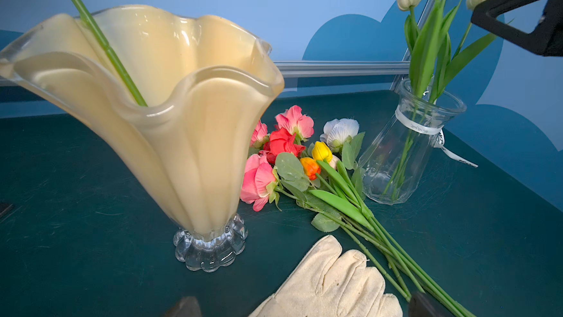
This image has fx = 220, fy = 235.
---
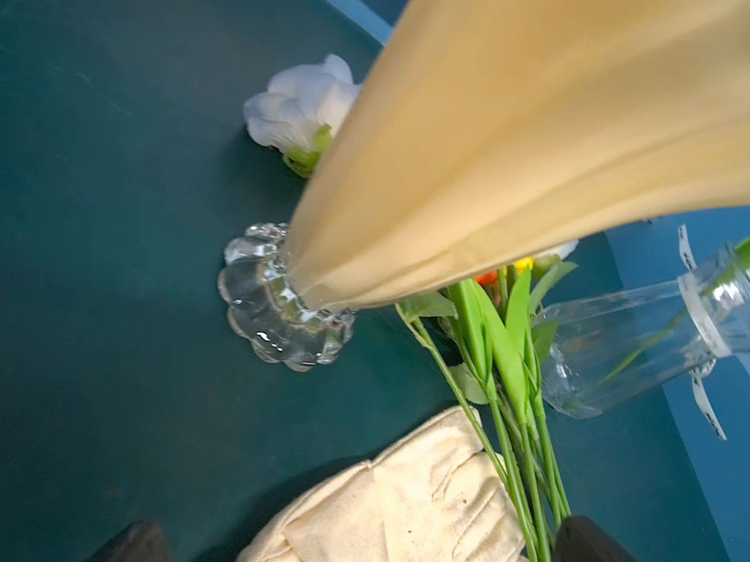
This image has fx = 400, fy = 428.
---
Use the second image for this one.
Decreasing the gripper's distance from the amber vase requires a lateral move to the right.
